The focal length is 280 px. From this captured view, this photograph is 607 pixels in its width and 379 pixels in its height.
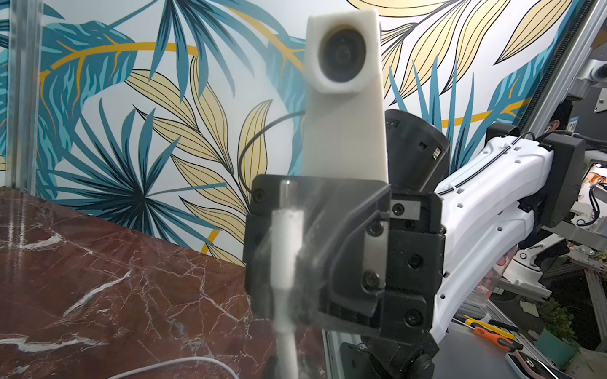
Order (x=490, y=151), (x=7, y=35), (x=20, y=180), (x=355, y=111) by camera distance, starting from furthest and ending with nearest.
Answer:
(x=20, y=180) → (x=7, y=35) → (x=490, y=151) → (x=355, y=111)

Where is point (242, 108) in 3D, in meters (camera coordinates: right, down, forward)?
(-0.132, -0.161, 0.611)

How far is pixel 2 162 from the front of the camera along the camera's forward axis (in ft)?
1.893

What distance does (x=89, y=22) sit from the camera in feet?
1.856

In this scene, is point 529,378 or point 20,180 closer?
point 529,378

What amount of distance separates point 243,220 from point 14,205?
0.451 metres

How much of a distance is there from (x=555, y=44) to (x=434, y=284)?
2.312 ft

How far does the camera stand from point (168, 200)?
65.3 cm

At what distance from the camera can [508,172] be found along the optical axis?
31.7 centimetres

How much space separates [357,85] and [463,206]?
0.216 m

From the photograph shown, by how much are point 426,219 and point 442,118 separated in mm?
555

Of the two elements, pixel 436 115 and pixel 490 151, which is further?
pixel 436 115

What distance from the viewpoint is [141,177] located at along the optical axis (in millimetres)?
639

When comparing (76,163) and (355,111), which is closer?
(355,111)

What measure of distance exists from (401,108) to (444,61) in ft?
0.374

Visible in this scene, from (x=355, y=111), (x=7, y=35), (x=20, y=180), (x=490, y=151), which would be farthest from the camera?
(x=20, y=180)

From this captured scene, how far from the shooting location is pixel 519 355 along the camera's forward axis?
61.2 cm

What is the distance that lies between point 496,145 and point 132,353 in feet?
1.661

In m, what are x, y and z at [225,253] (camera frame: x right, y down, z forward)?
(-0.195, 0.151, 0.690)

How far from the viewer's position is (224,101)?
1.991ft

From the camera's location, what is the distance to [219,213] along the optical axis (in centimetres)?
66.4

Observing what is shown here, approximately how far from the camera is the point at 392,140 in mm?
215

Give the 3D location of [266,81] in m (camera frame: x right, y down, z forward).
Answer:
(-0.079, -0.209, 0.600)
